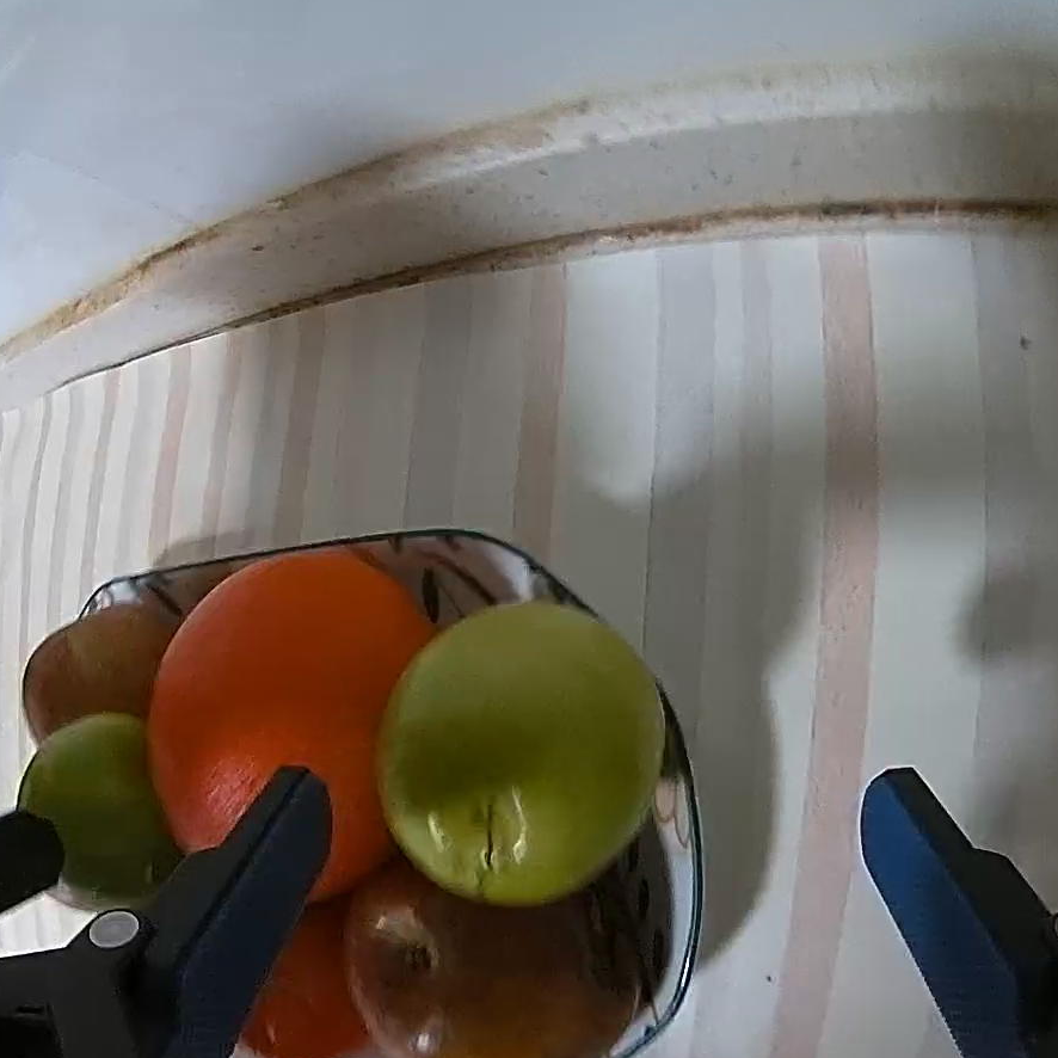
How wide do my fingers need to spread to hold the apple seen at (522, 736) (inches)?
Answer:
Roughly 1.9 in
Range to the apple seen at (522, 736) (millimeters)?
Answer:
Roughly 112 mm
